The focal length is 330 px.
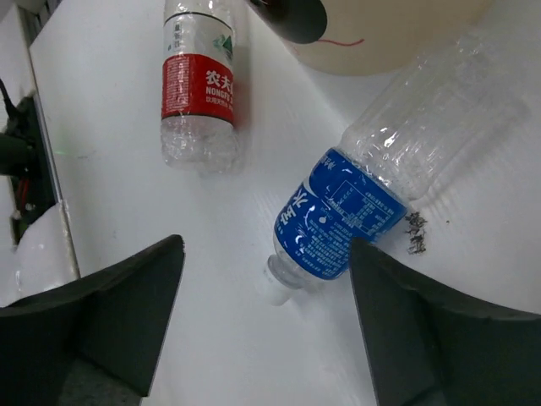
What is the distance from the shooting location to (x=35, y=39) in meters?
0.538

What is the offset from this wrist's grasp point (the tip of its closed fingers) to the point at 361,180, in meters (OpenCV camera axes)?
(0.054, -0.031, 0.044)

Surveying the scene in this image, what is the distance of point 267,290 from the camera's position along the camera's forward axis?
0.252 meters

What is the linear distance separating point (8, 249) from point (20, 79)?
0.918 ft

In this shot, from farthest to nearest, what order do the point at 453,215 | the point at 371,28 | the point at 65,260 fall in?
the point at 65,260
the point at 453,215
the point at 371,28

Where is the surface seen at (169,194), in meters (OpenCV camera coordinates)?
(-0.117, -0.007, 0.356)

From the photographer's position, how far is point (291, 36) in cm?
21.2

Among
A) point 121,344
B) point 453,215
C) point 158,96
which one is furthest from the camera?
point 158,96

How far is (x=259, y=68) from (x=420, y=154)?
16.7 centimetres

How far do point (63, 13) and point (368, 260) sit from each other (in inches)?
23.89

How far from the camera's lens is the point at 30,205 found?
488 millimetres

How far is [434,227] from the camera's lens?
0.226 metres

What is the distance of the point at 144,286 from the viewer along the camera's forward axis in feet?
0.344

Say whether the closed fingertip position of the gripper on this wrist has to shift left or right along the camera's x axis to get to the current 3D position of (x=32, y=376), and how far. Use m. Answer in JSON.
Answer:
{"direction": "left", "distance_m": 0.040}

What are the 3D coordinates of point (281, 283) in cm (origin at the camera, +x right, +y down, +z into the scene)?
(0.3, 5.9, 23.6)

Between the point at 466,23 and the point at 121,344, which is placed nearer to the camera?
the point at 121,344

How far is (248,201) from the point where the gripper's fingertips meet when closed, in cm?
15.7

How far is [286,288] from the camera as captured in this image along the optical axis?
0.782 ft

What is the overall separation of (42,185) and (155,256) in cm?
47.3

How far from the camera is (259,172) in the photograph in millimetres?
301

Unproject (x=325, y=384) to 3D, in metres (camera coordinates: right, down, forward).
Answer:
(0.036, 0.142, 0.254)

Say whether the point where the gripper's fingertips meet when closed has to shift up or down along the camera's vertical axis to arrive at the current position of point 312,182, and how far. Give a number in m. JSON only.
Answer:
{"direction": "up", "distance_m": 0.031}

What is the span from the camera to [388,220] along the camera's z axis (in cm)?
19.9

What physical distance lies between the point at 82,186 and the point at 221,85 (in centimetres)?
27.4

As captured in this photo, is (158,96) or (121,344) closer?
(121,344)

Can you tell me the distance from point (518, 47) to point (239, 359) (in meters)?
0.316
